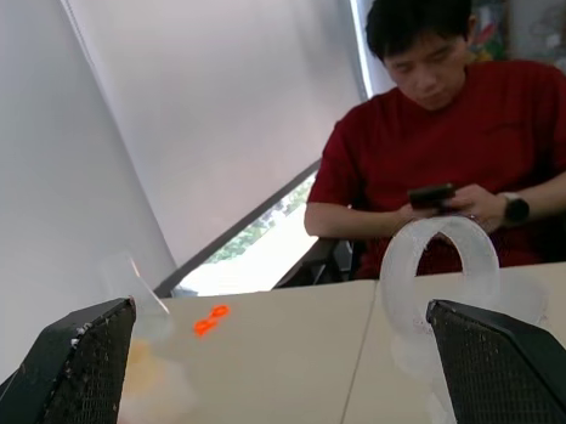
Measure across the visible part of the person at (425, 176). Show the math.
Physical span: about 48.3 cm
Edges: (365, 244), (531, 61)
Apparent span = sqrt((531 - 365)^2 + (244 - 61)^2) = 247 px
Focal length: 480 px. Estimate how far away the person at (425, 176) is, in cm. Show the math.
Depth = focal length * physical span / apparent span = 480 * 48.3 / 247 = 93.9 cm
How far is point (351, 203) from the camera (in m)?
1.085
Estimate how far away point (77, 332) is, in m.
0.076
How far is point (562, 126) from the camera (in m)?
0.896
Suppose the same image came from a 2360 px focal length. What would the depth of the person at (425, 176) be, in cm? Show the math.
Depth = focal length * physical span / apparent span = 2360 * 48.3 / 247 = 461.5 cm
